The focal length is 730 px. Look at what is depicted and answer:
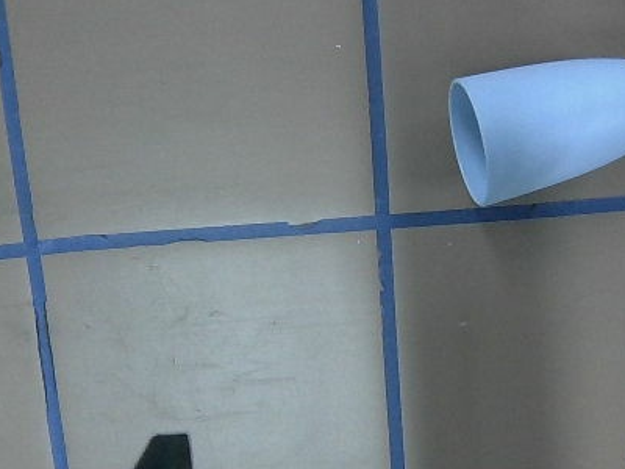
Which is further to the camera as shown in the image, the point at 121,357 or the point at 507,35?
the point at 121,357

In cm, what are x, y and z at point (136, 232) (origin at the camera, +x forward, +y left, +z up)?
(49.8, 11.7, 0.1)

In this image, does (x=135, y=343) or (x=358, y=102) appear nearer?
(x=358, y=102)

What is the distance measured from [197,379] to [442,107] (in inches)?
9.73

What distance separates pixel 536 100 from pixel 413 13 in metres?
0.110

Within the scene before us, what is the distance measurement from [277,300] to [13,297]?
18.1 cm

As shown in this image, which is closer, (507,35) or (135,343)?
(507,35)

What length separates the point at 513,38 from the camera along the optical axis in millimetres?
464

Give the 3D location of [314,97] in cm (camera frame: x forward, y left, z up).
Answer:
(47.7, -0.2, 8.8)

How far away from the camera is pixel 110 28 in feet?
1.585

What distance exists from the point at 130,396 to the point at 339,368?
0.147 m

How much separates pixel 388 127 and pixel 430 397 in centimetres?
18.5

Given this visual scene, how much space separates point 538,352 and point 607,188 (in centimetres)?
11.8

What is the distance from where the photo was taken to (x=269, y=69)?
1.567 ft

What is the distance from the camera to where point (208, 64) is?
0.481 m

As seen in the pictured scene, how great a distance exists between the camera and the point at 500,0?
0.461 m

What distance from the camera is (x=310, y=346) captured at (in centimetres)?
49.7

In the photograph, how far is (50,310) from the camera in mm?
509

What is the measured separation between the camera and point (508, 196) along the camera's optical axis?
0.417 meters

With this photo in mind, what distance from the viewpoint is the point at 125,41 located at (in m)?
0.483

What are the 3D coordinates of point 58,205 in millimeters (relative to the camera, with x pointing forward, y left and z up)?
(500, 169, 19)
